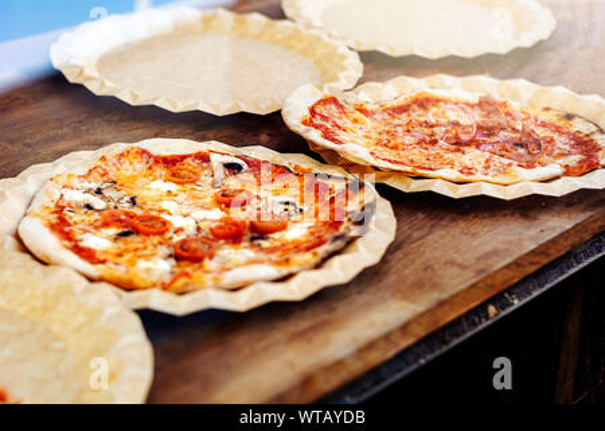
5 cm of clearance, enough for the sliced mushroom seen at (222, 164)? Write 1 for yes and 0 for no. 1
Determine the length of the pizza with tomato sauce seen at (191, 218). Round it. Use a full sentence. Physically, the pizza with tomato sauce seen at (191, 218) is about 29 cm in length.
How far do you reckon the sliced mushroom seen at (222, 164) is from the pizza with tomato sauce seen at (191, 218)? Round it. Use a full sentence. The pizza with tomato sauce seen at (191, 218) lies at a distance from the sliced mushroom seen at (222, 164) of about 8 cm.
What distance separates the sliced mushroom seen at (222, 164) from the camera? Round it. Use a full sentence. The sliced mushroom seen at (222, 164) is at a depth of 95 cm.
